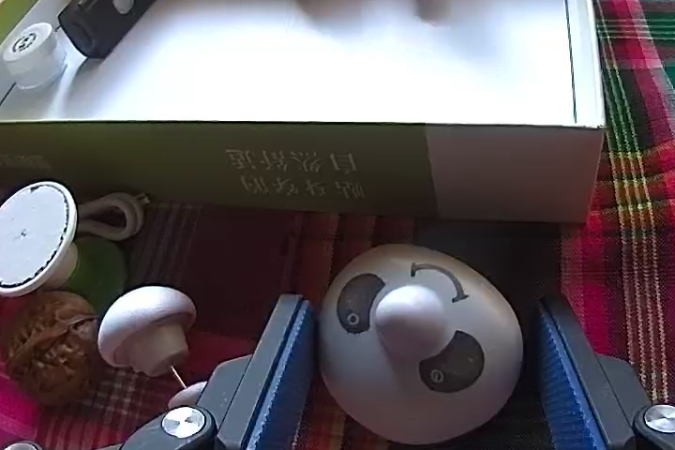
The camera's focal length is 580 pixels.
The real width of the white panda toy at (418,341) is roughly 0.043 m.
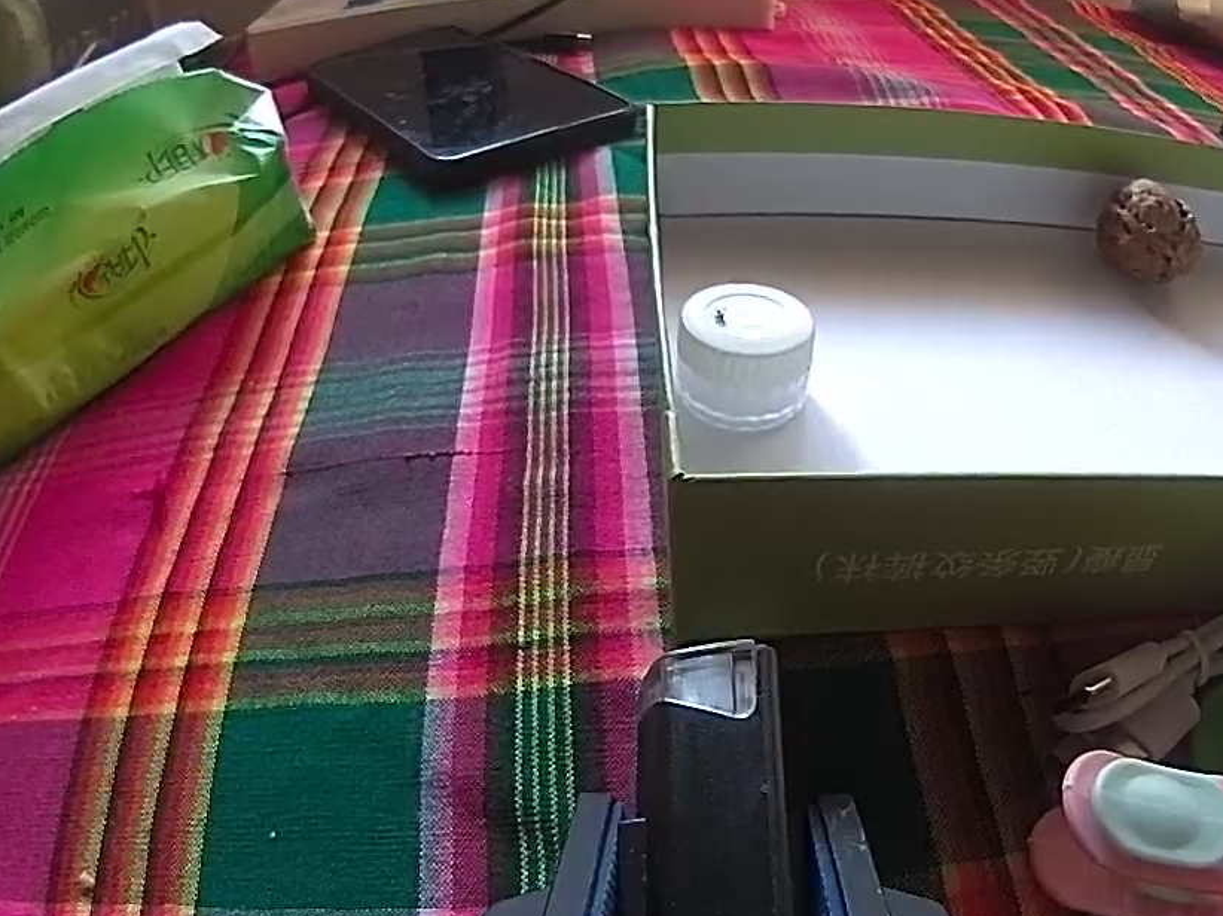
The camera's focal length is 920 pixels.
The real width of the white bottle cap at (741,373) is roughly 0.026 m.
